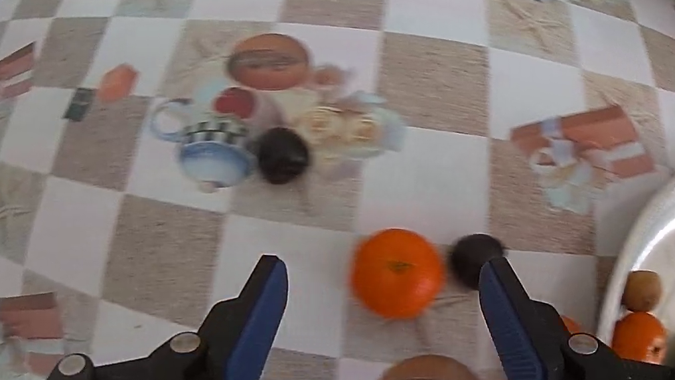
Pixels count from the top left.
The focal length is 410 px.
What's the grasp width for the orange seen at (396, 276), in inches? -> 1.5
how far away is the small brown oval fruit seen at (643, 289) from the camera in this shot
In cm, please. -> 17.0
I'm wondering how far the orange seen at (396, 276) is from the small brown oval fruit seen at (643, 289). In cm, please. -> 13.1
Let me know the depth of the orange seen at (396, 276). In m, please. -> 0.158
